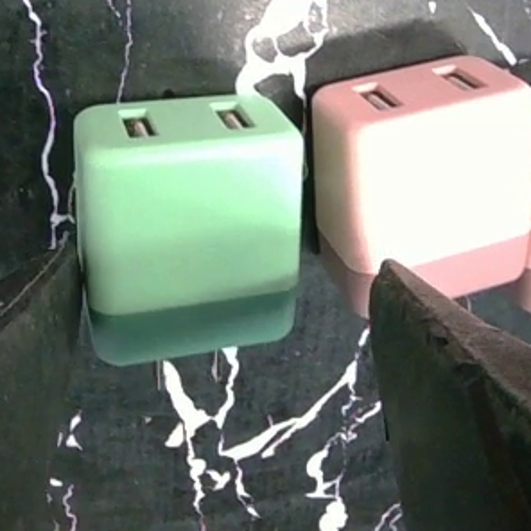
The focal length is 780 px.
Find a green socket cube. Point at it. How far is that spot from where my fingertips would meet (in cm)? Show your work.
Where the fingertips would meet: at (219, 261), depth ~ 14.9 cm
Green socket cube: at (191, 162), depth ~ 13.6 cm
Ahead = object depth - fingertip depth = 13.6 - 14.9 = -1.3 cm
Right of the fingertips ~ -0.5 cm
Down from the fingertips ~ -1.9 cm
Straight-line distance = sqrt(ahead**2 + right**2 + down**2) = sqrt((-1.3)**2 + (-0.5)**2 + (-1.9)**2) = 2.4 cm
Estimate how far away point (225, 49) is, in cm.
15.4
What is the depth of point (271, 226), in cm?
14.5
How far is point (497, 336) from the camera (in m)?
0.10
